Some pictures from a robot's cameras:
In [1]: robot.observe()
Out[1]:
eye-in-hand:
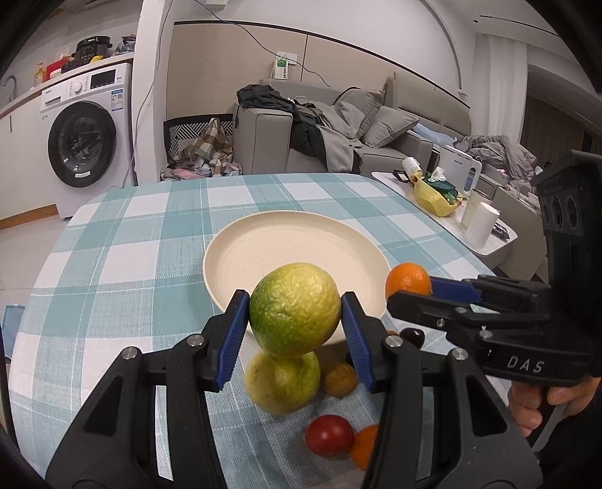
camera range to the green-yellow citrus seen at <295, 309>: 99 mm
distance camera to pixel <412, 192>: 813 mm
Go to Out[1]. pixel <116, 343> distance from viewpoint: 141 mm
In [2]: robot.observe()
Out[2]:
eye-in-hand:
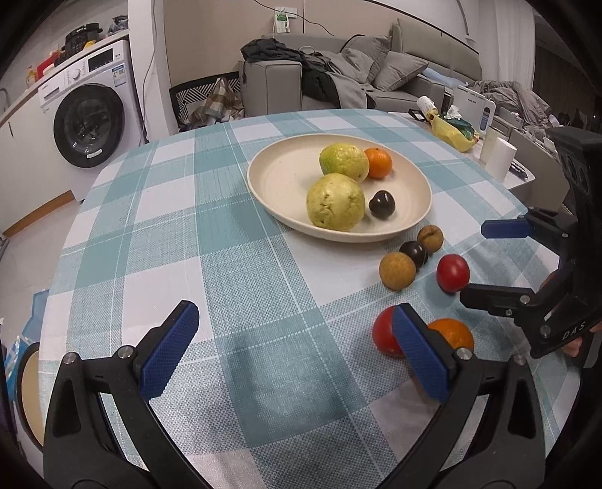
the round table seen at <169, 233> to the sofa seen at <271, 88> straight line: 971 mm
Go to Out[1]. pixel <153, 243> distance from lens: 258 mm
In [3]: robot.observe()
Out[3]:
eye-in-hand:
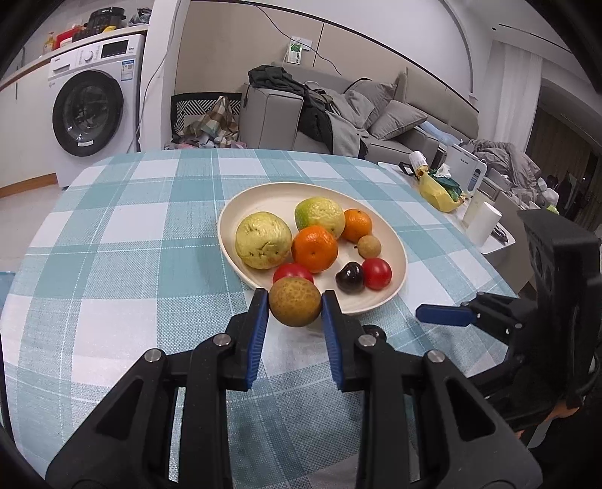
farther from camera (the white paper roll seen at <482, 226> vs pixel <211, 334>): the white paper roll seen at <482, 226>
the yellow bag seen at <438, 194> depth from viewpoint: 628 mm
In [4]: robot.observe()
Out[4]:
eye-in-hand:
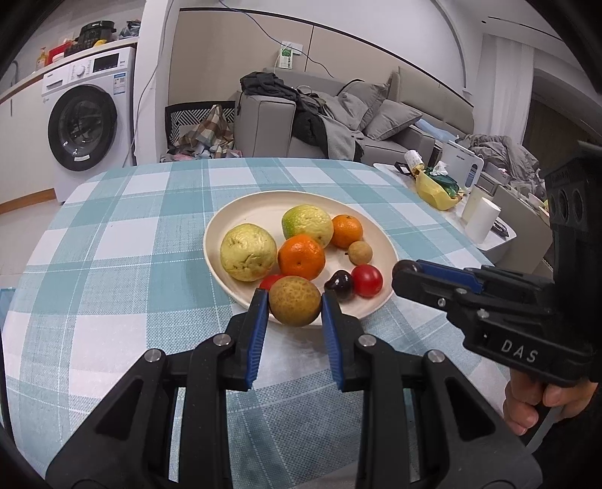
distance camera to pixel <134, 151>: 970 mm
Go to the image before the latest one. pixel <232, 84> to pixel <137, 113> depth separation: 496 mm
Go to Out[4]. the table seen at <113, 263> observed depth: 182 mm
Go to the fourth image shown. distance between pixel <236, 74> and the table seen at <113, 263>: 1655 mm
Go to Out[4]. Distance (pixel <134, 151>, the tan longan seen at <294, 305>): 1313 mm
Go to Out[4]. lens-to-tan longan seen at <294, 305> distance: 108 mm
